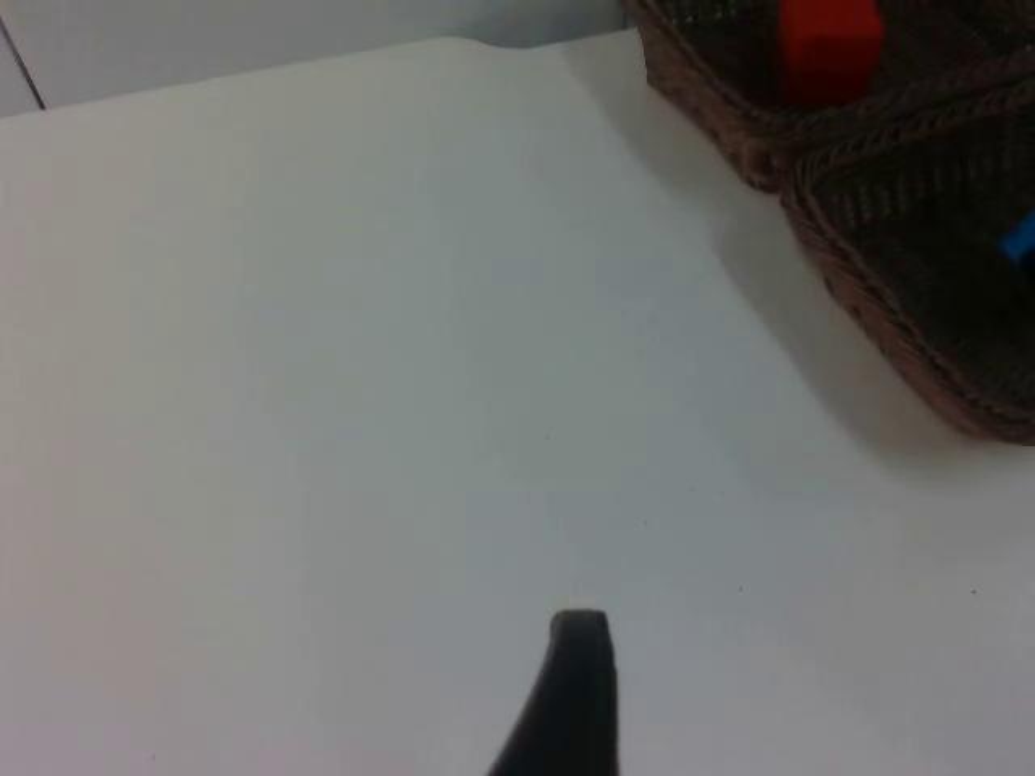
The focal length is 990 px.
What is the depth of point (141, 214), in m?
0.59
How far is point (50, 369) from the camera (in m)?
0.53
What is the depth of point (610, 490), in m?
0.48
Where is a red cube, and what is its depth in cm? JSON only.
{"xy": [828, 49], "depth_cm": 57.8}
